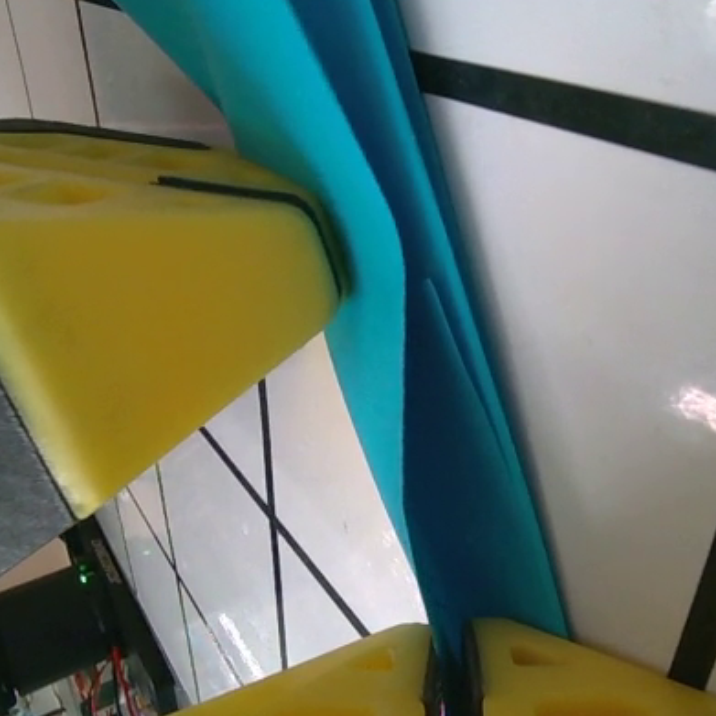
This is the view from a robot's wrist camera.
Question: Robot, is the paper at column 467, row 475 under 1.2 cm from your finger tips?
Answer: nope

